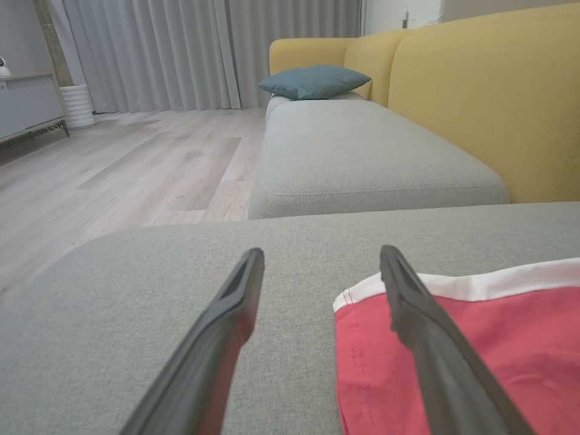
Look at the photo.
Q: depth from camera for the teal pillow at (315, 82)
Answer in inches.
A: Depth: 61.4 inches.
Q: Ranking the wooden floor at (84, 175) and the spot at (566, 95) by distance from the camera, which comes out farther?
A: The wooden floor at (84, 175) is farther.
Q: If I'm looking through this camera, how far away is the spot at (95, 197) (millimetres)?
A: Looks like 1462 millimetres.
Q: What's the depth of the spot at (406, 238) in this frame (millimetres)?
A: I'd say 337 millimetres.
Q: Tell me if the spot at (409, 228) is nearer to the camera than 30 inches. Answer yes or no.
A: yes
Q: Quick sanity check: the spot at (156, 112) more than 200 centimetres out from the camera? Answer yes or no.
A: yes
